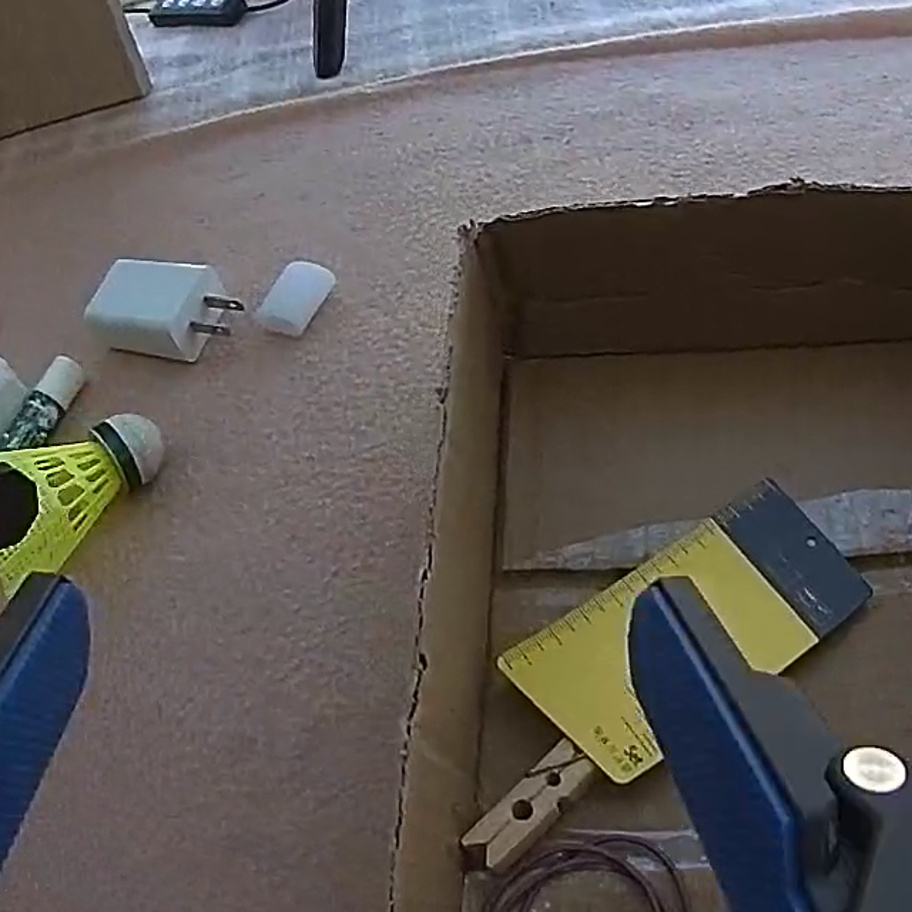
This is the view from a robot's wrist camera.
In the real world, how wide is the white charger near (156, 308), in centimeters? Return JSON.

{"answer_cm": 3.8}

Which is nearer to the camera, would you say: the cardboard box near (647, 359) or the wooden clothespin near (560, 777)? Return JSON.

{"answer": "wooden clothespin"}

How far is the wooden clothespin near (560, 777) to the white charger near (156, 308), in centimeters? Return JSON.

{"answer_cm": 22.5}

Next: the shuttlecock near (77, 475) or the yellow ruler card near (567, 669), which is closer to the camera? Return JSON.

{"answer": "yellow ruler card"}

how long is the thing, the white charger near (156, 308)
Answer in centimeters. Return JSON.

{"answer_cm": 5.6}

